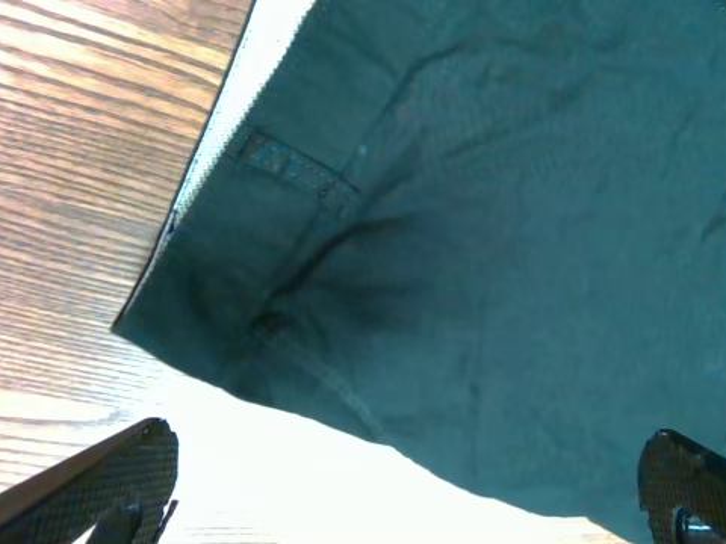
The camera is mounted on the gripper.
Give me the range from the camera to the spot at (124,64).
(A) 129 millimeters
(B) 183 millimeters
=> (B)
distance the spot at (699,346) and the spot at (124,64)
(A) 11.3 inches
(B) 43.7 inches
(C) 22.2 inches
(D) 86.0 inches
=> (A)
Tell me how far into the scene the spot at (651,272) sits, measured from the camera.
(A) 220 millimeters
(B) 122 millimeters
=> (A)
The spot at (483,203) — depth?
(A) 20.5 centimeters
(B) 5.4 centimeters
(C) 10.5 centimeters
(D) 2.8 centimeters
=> (A)
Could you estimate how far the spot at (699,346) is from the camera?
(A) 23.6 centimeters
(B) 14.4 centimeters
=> (A)
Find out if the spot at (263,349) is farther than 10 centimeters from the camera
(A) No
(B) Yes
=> (B)
